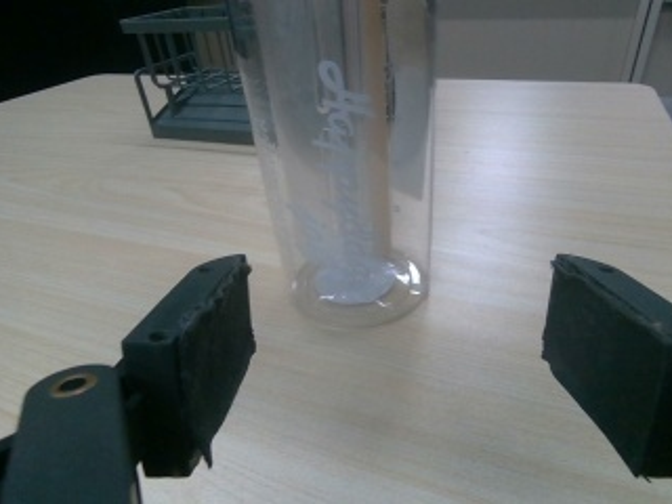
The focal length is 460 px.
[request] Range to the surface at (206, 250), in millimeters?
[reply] Roughly 283 mm
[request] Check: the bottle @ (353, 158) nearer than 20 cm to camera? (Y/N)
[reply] Y
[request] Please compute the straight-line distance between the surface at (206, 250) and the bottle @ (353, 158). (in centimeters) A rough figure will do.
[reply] Roughly 15 cm
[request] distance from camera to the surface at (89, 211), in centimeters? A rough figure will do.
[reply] Roughly 34 cm
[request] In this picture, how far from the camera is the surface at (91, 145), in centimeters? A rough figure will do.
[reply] Roughly 46 cm
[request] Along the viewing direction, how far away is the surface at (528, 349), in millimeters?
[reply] Roughly 196 mm
